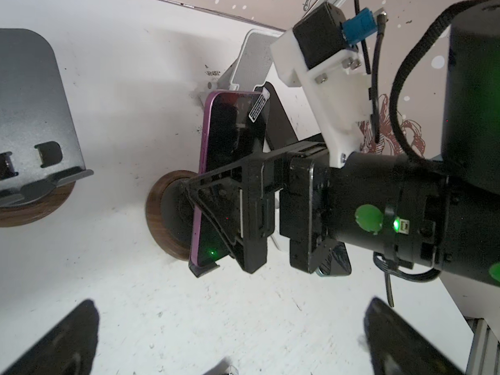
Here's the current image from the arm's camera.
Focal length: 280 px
Is the separation between the purple-edged phone and the tool tip below 300mm? Reply YES or NO. YES
